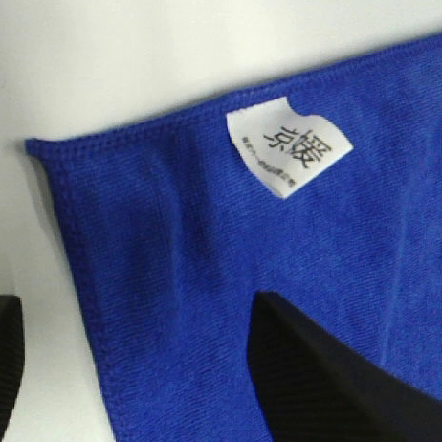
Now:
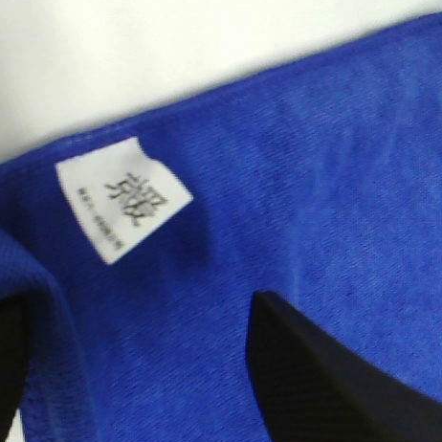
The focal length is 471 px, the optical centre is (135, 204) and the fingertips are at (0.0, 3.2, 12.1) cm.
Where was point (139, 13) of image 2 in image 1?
out of view
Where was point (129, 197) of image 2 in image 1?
[294, 145]
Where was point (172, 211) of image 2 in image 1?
[336, 158]
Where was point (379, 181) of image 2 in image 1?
out of view
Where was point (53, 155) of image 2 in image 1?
[224, 106]
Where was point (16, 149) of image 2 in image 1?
[192, 100]
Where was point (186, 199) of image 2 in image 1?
[347, 148]
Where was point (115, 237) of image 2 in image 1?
[287, 176]
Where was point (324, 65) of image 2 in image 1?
[439, 46]
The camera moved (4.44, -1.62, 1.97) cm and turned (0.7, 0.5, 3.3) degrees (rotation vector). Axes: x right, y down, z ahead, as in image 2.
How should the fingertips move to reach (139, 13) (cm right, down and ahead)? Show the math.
In image 1: out of view, so can't triangulate
Estimated depth ≈ 13.2 cm
Right of the camera = (x - centre x) * depth / focal length = (139 - 135) * 13.2 / 471 = 0.1 cm
Down from the camera = (y - centre y) * depth / focal length = (13 - 204) * 13.2 / 471 = -5.4 cm
From the fingertips = (right, down, depth) - fingertips = (0.1, -5.4, 13.2) - (0.0, 3.2, 12.1) = (0.1, -8.6, 1.1) cm
Between the fingers? no
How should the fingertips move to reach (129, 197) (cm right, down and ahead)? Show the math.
In image 1: (294, 145)
Lens distortion: small
With the camera's turn undone = (294, 145) rotated by (-0.7, -0.5, -3.3) degrees = (286, 142)
Parallax in x = 286 - 129 = 157 px
Pixels from centre = 286 - 135 = 151 px
Depth = (focal length * move right - pixels from centre * move ahead) / parallax = (471 * 4.44 - 151 * 1.97) / 157 = (2091.24 - 297.47) / 157 = 1793.77 / 157 = 11.4 cm
Right of the camera = (x - centre x) * depth / focal length = (129 - 135) * 11.4 / 471 = -0.1 cm
Down from the camera = (y - centre y) * depth / focal length = (197 - 204) * 11.4 / 471 = -0.2 cm
From the fingertips = (right, down, depth) - fingertips = (-0.1, -0.2, 11.4) - (0.0, 3.2, 12.1) = (-0.1, -3.4, -0.7) cm
Between the fingers? no
